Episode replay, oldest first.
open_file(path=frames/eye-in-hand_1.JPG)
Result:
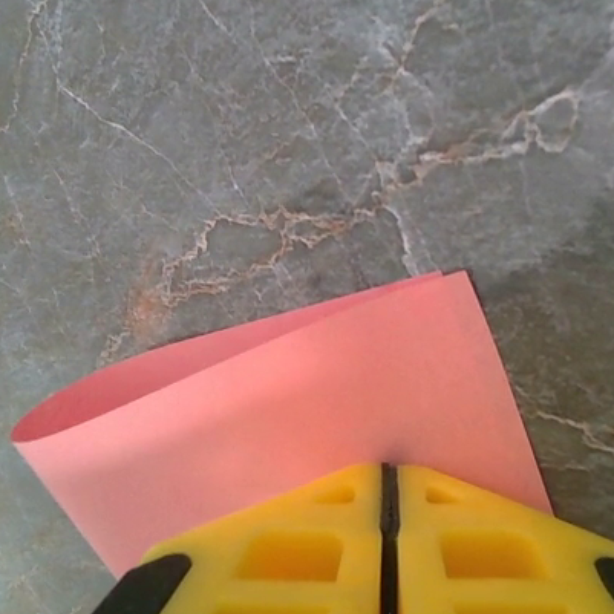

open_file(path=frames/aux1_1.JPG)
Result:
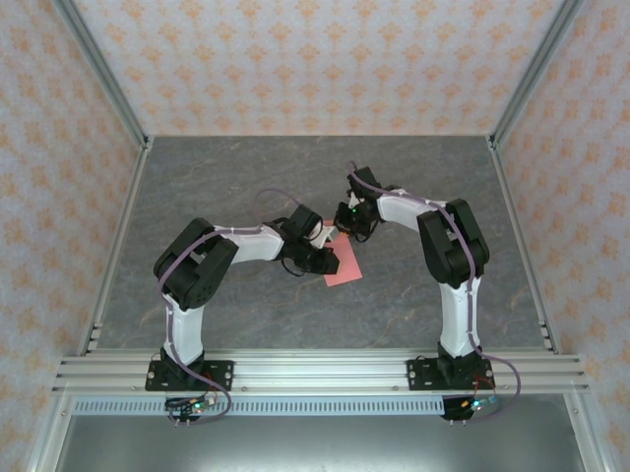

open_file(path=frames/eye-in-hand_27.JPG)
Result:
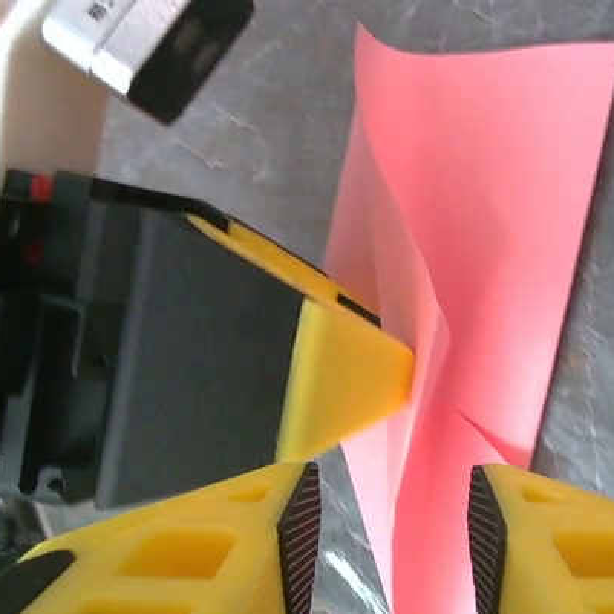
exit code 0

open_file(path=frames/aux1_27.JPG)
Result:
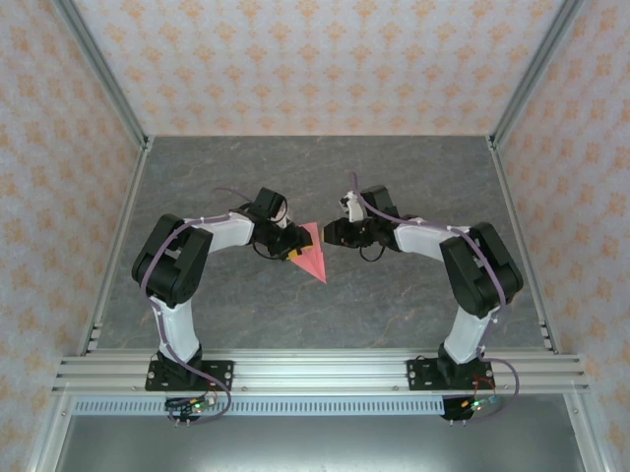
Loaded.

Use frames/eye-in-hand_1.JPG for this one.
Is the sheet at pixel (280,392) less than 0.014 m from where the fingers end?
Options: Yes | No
No
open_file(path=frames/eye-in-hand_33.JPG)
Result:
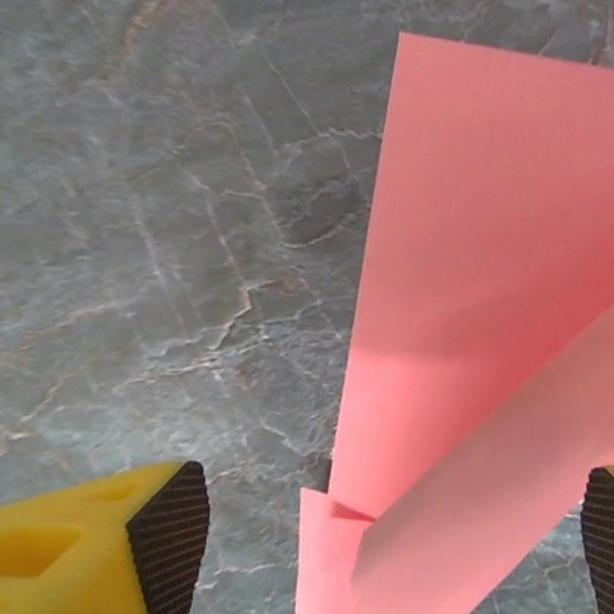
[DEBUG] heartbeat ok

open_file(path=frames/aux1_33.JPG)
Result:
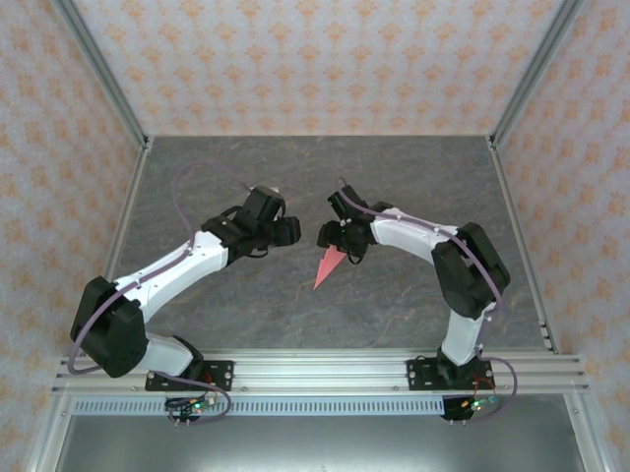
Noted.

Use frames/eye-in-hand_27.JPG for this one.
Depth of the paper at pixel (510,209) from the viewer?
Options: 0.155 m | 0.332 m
0.155 m
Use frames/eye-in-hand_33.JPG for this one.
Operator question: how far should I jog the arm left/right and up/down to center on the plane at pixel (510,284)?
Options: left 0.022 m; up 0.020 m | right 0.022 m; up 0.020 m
right 0.022 m; up 0.020 m
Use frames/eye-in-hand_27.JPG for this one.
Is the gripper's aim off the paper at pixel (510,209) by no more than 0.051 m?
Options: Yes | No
Yes
